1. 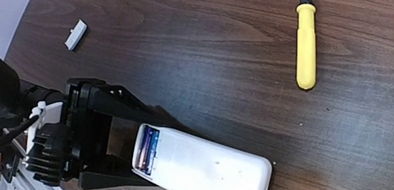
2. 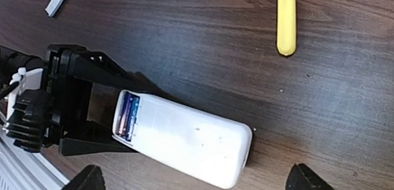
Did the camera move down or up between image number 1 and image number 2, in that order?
down
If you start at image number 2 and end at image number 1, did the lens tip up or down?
up
